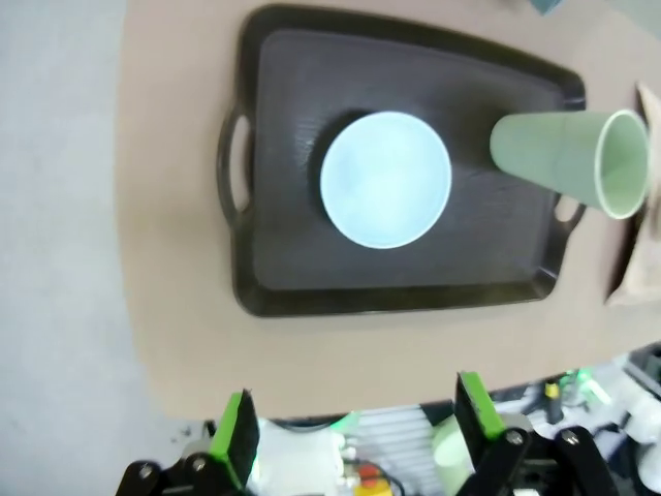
### Check which of point (376, 367) and point (144, 72) is farther from the camera. Reply in plain English.
Point (376, 367).

### Where along the depth axis is point (383, 177), counting from the camera? Reply in plain English.
Roughly 33.4 centimeters.

### Which of these two is further from the camera: point (406, 450), point (280, 268)? Reply in plain English.
The farther one is point (406, 450).

### Which is closest to the camera between point (627, 268) and point (313, 135)? Reply in plain English.
Point (313, 135) is in front.

### What's the distance between point (376, 367) and point (627, 268)? Reply in plain English.
47.1 centimeters or so.

